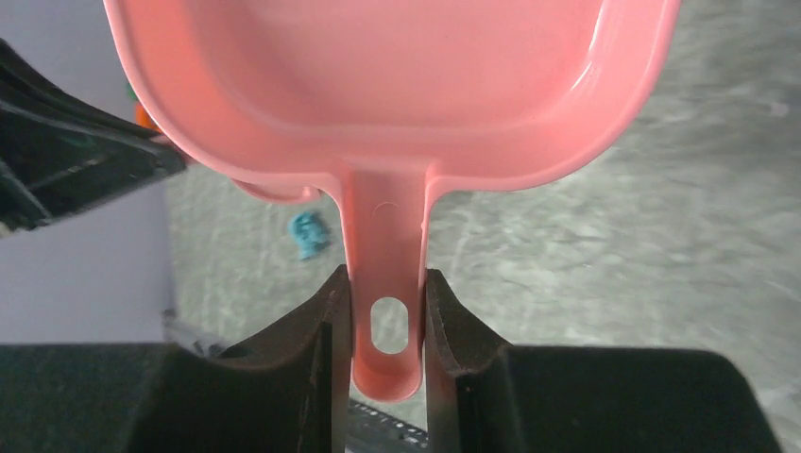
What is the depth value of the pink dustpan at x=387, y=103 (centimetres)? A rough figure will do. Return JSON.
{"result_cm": 14}

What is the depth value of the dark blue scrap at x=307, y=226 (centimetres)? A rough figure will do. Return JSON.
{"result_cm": 47}

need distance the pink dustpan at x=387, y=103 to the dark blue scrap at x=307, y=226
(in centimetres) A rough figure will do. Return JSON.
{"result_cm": 35}

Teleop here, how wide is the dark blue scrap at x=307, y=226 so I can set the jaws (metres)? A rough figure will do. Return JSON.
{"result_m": 0.04}

